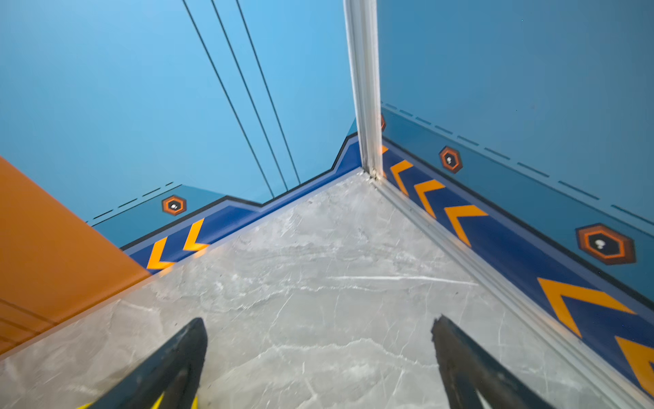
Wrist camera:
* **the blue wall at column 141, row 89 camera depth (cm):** 35.8
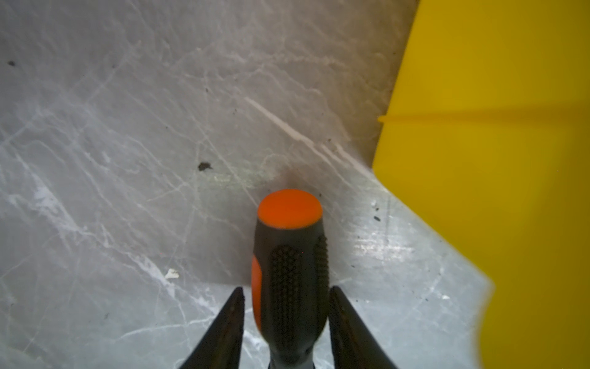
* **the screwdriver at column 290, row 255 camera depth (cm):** 6.5
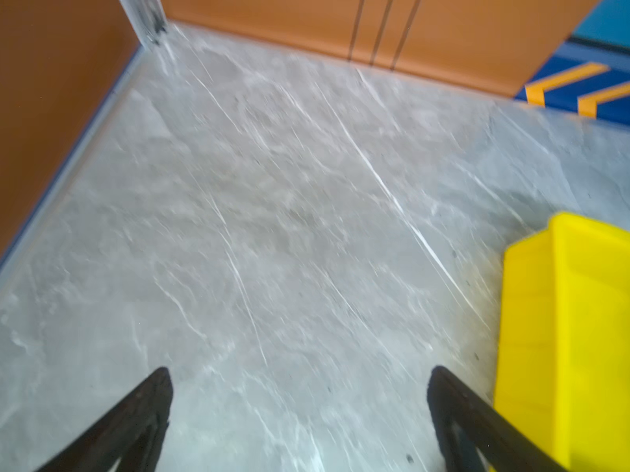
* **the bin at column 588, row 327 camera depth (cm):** 29.6
